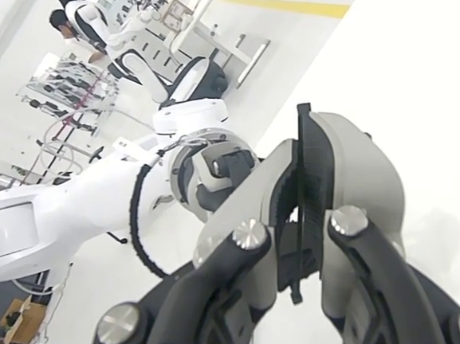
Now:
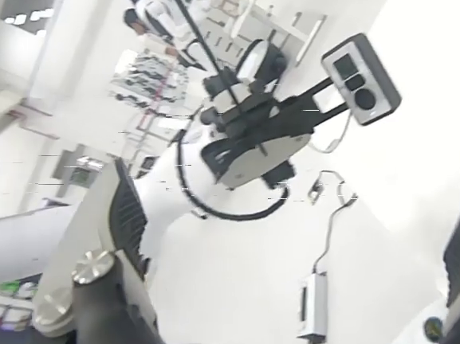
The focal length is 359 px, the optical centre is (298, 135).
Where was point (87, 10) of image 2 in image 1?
[5, 5]
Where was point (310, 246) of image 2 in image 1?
hidden
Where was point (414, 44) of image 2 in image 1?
[356, 77]
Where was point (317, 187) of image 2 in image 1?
hidden
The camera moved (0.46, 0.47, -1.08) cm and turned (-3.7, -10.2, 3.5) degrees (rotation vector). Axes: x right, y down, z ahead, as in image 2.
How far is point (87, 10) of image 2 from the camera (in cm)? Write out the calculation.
Same point in image 1: (5, 5)
Lens distortion: small
With the camera's turn undone = (5, 5) rotated by (3.7, 10.2, -3.5) degrees = (87, 10)
Disparity in x = 87 − 87 = 0 px, too small to triangulate
Depth by eye ≈ 596.6 cm
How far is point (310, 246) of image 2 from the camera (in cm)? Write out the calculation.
Same point in image 1: hidden, so can't triangulate
Depth by eye ≈ 182.4 cm
